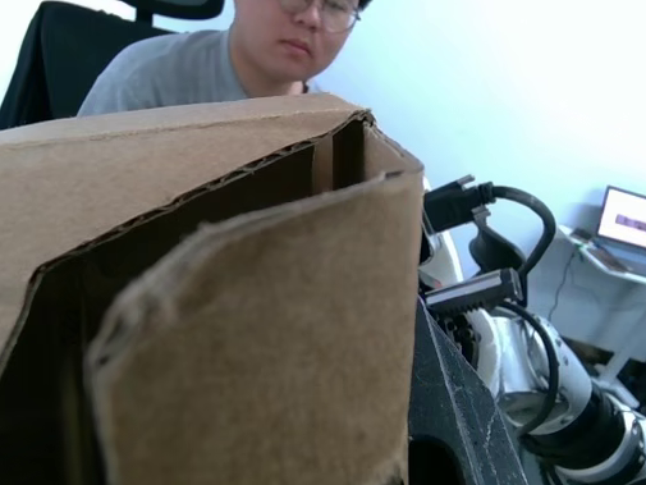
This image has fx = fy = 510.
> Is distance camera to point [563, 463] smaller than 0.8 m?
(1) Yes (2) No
1
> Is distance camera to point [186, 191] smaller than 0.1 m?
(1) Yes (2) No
1
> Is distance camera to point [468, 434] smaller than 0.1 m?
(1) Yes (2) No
1
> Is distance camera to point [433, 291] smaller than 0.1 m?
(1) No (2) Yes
1
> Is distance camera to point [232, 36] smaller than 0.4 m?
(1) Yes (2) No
2
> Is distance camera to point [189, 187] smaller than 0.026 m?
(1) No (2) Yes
1
